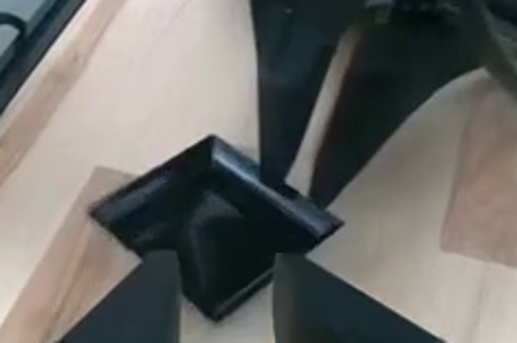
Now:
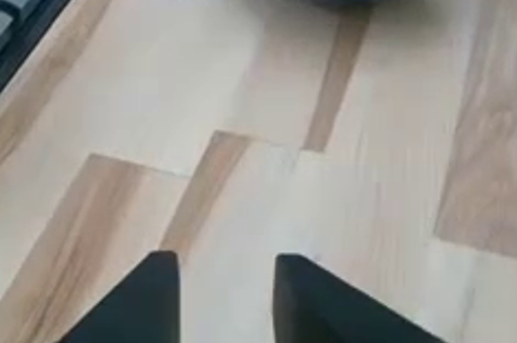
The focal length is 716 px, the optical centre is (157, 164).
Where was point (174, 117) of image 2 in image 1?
[180, 129]
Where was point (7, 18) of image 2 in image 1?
[13, 32]
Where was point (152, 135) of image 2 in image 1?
[158, 147]
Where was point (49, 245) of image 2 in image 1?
[56, 257]
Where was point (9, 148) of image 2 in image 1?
[16, 161]
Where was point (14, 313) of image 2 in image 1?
[22, 326]
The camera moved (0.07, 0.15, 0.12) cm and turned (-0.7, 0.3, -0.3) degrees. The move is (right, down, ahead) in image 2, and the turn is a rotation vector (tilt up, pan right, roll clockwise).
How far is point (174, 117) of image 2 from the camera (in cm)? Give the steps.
Match in image 1: (180, 129)
Lens distortion: small
With the camera's turn undone = (180, 129) rotated by (0.7, -0.3, 0.3) degrees = (176, 120)
Shift in y = 120 - 117 = 3 px, too small to triangulate
Estimated depth ≈ 29.5 cm
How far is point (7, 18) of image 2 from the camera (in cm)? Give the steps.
Match in image 1: (13, 32)
Lens distortion: small
With the camera's turn undone = (13, 32) rotated by (0.7, -0.3, 0.3) degrees = (9, 22)
Shift in y = 22 - 18 = 4 px, too small to triangulate
Estimated depth ≈ 34.1 cm
